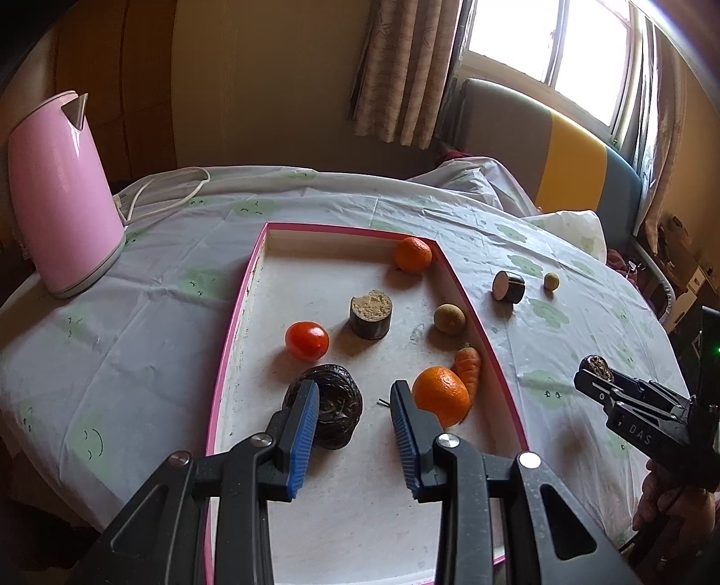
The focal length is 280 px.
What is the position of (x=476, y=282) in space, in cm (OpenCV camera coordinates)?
(14.4, -3.7, 30.2)

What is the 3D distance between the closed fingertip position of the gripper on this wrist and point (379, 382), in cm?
6.7

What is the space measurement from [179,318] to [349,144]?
118.5 cm

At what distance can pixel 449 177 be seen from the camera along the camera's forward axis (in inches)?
27.30

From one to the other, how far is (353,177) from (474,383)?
36.3 cm

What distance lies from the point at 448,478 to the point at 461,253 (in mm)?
325

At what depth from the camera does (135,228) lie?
0.29 meters

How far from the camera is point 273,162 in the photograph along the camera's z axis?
120.1cm

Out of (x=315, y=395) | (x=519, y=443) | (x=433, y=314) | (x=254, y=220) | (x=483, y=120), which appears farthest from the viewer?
(x=483, y=120)

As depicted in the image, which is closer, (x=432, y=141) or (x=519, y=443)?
(x=519, y=443)

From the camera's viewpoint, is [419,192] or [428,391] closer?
[428,391]

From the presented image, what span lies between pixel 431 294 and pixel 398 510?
0.20 meters

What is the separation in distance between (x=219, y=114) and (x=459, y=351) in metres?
1.55

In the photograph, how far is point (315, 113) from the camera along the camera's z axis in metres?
1.00

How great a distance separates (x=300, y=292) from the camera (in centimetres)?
24.2

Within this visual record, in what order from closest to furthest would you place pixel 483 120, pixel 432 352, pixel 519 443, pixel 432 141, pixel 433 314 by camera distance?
pixel 519 443 → pixel 432 352 → pixel 433 314 → pixel 483 120 → pixel 432 141

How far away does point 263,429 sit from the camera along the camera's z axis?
154 mm

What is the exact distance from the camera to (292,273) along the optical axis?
0.842 ft

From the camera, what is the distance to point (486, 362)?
0.20 m

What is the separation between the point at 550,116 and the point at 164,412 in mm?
1381

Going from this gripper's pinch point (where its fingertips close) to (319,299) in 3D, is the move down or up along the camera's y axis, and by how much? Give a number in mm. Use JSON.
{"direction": "up", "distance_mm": 48}

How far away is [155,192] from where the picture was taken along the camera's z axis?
36.4 centimetres

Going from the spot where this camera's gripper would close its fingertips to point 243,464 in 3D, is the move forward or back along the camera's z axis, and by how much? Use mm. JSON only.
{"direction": "back", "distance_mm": 65}

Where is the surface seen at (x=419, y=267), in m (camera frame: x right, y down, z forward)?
(0.066, -0.047, 0.272)

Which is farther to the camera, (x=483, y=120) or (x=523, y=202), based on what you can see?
(x=483, y=120)

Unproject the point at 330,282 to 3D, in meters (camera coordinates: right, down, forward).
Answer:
(-0.022, -0.029, 0.257)

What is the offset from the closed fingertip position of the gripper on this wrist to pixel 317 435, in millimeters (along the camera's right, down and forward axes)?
(-20, 32, 11)
